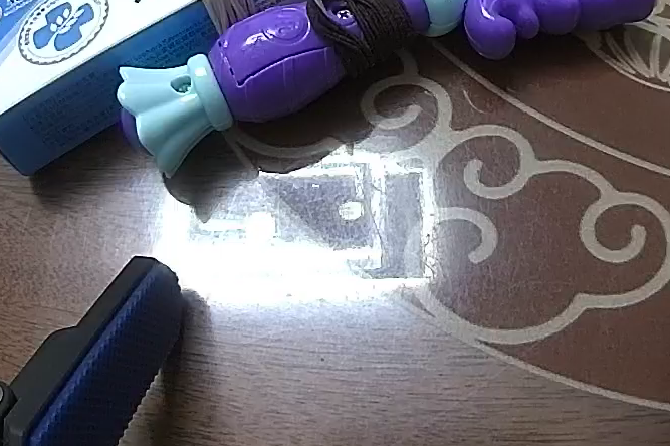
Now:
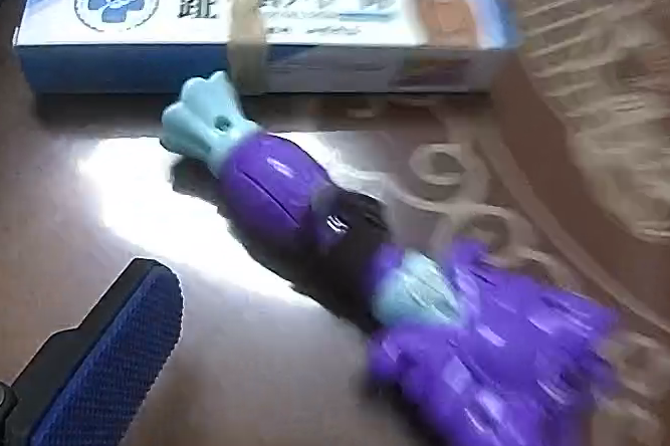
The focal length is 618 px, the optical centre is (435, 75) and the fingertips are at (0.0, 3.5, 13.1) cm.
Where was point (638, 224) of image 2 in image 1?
[665, 78]
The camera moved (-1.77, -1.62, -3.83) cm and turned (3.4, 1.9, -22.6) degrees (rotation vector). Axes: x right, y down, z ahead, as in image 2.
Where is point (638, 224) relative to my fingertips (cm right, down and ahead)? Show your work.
Match in image 1: (665, 78)
Lens distortion: too large to triangulate
Depth ≈ 17.6 cm
Right of the camera ≈ 6.1 cm
Down from the camera ≈ 4.5 cm
Offset = (right, down, depth) - fingertips = (6.1, 4.5, 17.6) - (0.0, 3.5, 13.1) = (6.1, 1.0, 4.5) cm
If I closed now, would that point be between the fingertips? no
